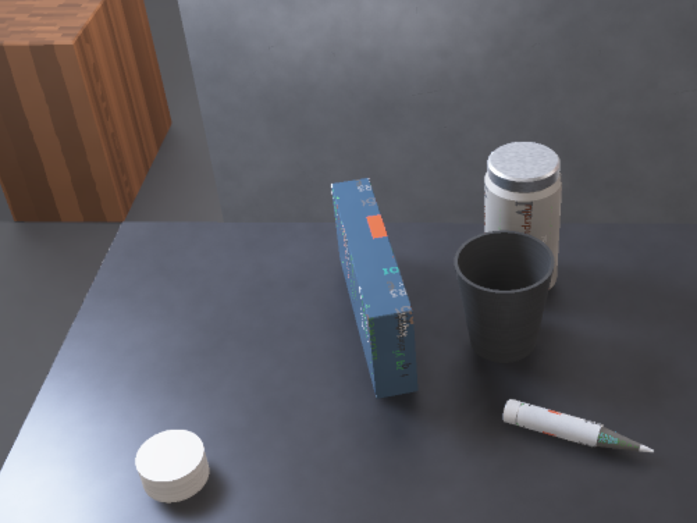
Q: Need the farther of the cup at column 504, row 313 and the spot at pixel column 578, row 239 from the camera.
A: spot at pixel column 578, row 239
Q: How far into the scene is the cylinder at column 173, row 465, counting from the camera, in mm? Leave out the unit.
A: 766
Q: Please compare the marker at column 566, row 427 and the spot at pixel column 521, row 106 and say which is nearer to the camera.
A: marker at column 566, row 427
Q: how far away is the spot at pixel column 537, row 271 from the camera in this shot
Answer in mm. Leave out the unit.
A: 847
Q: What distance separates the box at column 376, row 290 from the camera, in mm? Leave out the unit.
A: 804
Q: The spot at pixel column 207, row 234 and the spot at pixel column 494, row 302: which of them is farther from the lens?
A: spot at pixel column 207, row 234
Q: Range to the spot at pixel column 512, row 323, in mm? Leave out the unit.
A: 815
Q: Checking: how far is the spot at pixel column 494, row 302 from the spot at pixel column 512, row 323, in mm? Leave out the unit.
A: 30
